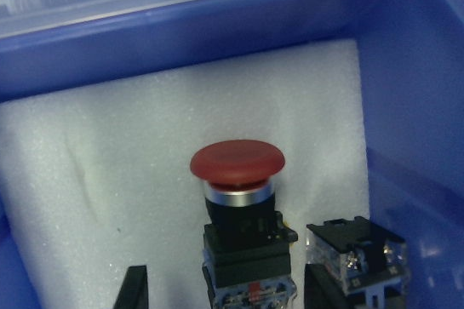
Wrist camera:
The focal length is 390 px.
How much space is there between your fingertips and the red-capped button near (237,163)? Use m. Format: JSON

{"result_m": 0.051}

